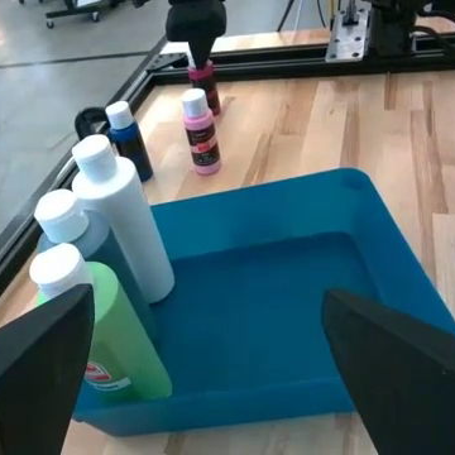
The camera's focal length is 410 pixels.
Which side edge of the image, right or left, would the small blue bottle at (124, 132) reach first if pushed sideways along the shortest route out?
left
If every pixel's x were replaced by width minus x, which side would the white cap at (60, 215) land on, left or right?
right
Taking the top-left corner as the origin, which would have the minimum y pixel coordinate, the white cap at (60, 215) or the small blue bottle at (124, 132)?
the small blue bottle
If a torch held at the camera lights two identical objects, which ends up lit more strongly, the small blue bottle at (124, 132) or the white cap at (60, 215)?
the white cap
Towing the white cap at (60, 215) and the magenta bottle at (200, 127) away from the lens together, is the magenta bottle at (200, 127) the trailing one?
no
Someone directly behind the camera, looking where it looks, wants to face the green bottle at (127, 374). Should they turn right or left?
left
